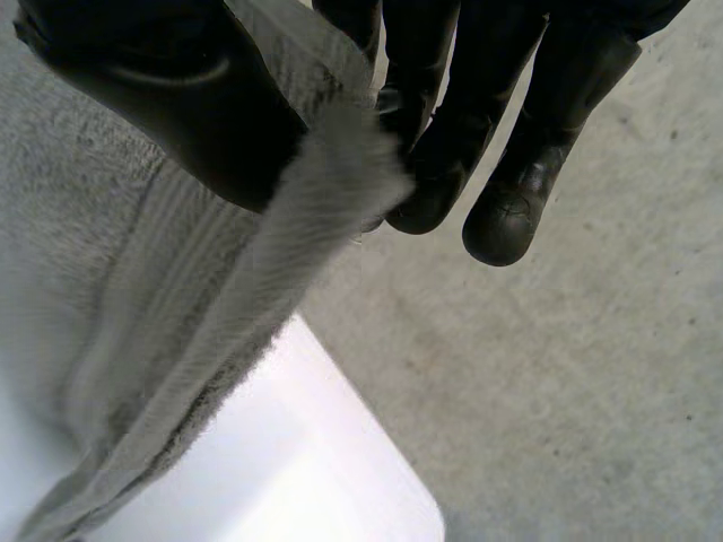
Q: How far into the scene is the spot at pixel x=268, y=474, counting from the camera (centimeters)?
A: The depth is 49.1 centimetres.
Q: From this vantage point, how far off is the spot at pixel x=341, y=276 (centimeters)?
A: Estimated at 75.0 centimetres.
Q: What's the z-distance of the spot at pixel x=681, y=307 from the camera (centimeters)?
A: Roughly 58.6 centimetres from the viewpoint.
